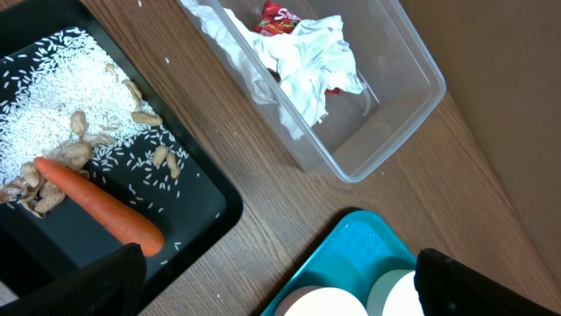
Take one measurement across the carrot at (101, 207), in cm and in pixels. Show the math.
Physical size: about 13.8 cm
Opposite edges: (34, 159), (159, 249)
Size in the image = sqrt((159 - 34)^2 + (249 - 159)^2) = 154 px
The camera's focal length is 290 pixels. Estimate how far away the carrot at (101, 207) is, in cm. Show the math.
Depth = focal length * physical size / size in the image = 290 * 13.8 / 154 = 26.0 cm
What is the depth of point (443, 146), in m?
0.462
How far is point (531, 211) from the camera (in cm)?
48.4
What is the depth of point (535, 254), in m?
0.519
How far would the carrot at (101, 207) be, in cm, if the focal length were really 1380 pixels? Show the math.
Depth = focal length * physical size / size in the image = 1380 * 13.8 / 154 = 123.7 cm
